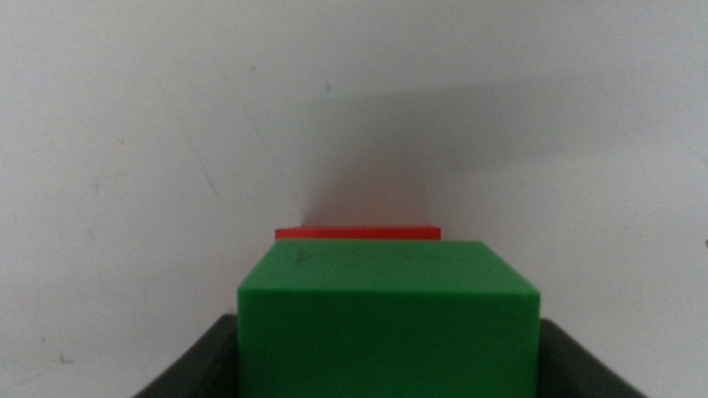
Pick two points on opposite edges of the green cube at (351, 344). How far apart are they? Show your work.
True size ≈ 5.2 cm
Edges: (238, 344), (536, 344)
Size in pixels = 536 - 238 = 298 px
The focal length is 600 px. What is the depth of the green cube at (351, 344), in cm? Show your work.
Distance from the camera = focal length * true size / size in pixels = 600 * 5.2 / 298 = 10.5 cm
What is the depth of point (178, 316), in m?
0.23
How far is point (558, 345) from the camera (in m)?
0.10
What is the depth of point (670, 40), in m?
0.22
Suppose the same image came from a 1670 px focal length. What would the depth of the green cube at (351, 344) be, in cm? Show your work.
Distance from the camera = focal length * true size / size in pixels = 1670 * 5.2 / 298 = 29.1 cm
